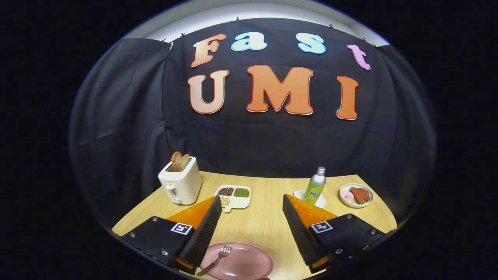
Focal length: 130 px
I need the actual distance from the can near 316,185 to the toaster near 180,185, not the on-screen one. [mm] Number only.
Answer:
482
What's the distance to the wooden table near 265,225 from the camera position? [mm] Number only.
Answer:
354
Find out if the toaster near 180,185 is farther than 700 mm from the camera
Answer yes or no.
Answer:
No
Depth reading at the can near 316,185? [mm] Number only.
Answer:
392
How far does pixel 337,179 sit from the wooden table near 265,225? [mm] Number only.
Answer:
525
